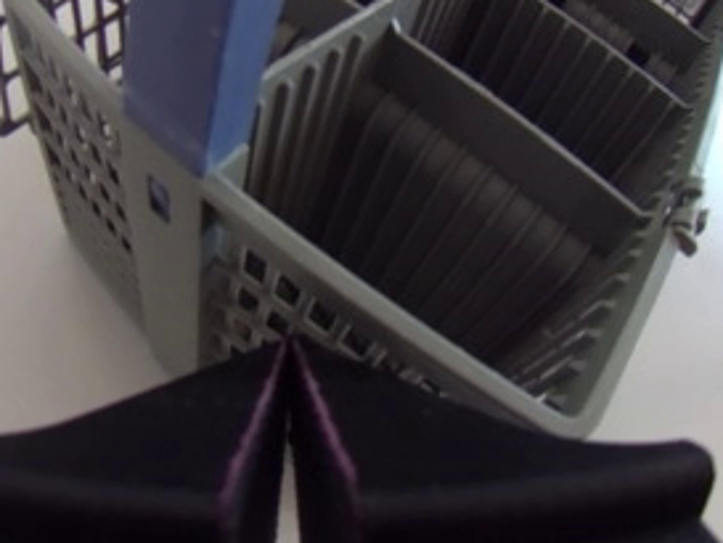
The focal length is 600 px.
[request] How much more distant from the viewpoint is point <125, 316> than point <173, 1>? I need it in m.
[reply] About 0.129 meters.
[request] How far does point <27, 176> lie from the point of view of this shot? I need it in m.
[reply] About 0.204 meters.
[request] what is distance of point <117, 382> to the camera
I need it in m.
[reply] About 0.180 meters.
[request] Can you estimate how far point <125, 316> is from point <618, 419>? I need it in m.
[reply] About 0.189 meters.
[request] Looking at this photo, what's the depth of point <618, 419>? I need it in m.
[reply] About 0.220 meters.
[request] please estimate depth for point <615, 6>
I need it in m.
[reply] About 0.182 meters.
